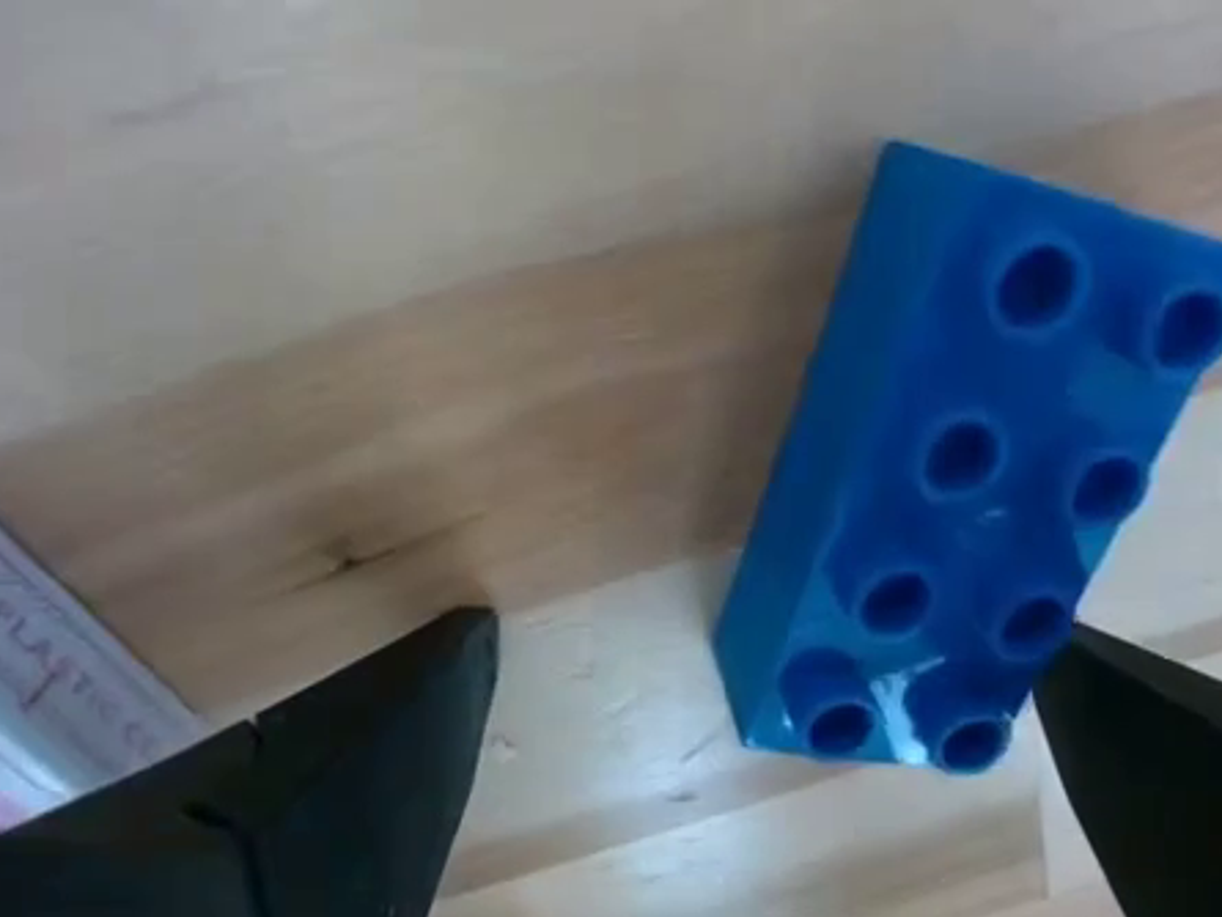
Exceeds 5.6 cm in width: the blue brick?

no

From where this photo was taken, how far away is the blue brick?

7.5 cm

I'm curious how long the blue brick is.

5.8 cm

